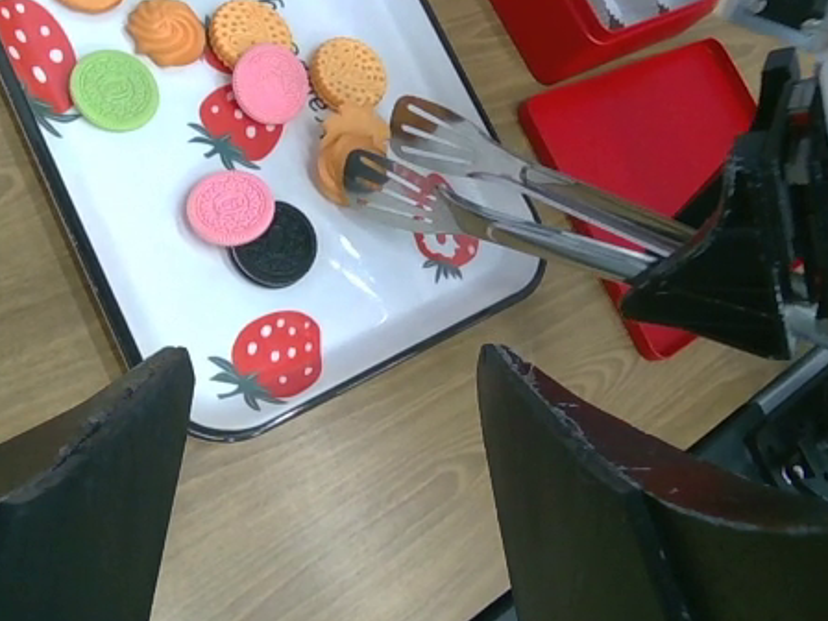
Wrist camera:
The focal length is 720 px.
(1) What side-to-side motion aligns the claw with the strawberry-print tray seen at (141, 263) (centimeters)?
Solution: From here, 9.6 cm to the left.
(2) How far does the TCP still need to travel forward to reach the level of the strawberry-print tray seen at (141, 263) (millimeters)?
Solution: Approximately 151 mm.
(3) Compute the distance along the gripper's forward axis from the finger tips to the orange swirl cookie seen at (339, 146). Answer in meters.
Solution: About 0.229 m.
